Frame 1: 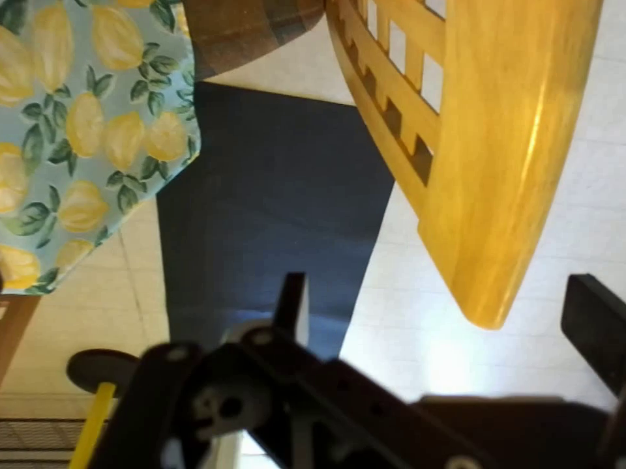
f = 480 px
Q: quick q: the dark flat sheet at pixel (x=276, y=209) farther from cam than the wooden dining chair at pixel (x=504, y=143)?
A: yes
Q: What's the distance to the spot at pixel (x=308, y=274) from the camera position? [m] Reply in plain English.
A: I'd estimate 1.7 metres.
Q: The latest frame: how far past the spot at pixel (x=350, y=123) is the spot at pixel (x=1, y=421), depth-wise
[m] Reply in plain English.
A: It's 1.2 metres deeper.
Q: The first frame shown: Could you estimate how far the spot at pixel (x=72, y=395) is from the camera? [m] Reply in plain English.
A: It's about 2.3 metres away.
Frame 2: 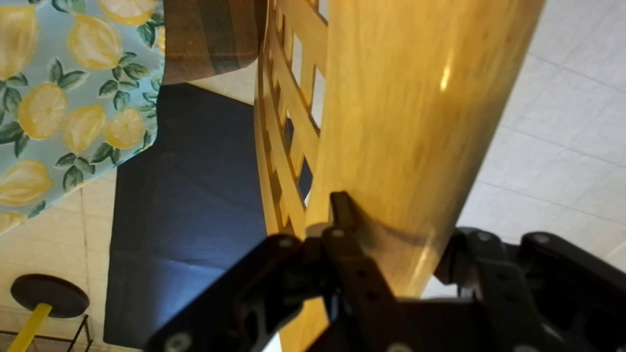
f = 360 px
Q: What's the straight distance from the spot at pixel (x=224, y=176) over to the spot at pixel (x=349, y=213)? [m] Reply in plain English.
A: About 1.3 metres.
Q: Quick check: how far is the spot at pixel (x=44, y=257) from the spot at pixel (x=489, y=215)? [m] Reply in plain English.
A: About 2.0 metres, straight-line.
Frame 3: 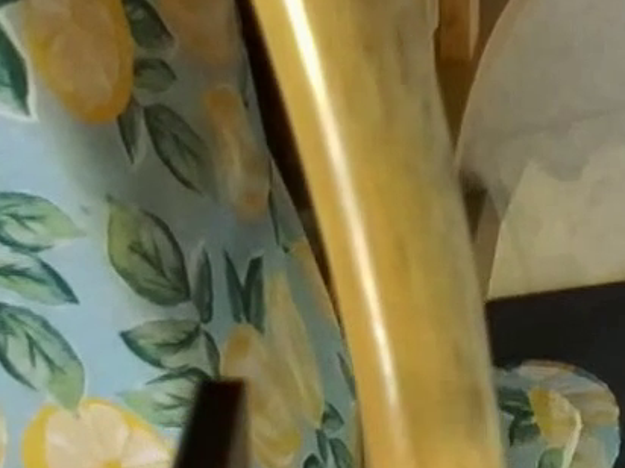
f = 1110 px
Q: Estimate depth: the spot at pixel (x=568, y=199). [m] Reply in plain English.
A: Roughly 1.2 metres.
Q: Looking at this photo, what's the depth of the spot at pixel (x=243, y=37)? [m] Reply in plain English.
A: About 0.6 metres from the camera.
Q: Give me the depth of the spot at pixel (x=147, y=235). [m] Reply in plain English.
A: About 0.4 metres.
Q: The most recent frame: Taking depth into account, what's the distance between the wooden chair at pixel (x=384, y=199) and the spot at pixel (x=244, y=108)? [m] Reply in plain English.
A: That's roughly 0.4 metres.
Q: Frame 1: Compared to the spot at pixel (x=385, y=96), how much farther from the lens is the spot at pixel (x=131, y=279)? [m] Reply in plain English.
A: Roughly 1.4 metres.
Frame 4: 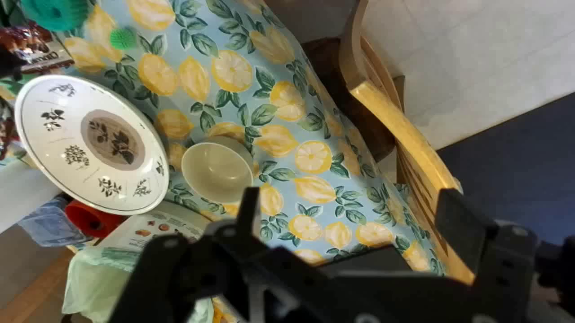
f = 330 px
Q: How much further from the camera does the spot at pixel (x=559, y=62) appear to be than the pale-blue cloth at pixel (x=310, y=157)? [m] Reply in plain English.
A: The spot at pixel (x=559, y=62) sits 0.5 metres further back.
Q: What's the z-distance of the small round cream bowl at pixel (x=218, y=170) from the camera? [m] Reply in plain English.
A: 0.7 metres or so.
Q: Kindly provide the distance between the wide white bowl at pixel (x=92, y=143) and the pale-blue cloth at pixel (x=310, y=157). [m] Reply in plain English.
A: Somewhere around 0.5 metres.
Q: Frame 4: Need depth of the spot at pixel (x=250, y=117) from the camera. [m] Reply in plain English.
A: Estimated at 0.6 metres.
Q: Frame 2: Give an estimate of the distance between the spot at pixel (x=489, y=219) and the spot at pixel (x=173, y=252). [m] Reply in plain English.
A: Roughly 1.3 metres.
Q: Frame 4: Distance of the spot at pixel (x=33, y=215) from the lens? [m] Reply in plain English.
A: Close to 0.9 metres.
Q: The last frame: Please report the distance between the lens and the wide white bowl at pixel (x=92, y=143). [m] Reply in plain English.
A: Estimated at 0.8 metres.
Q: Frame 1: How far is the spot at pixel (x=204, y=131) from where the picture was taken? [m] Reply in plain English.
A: 1.4 metres or so.
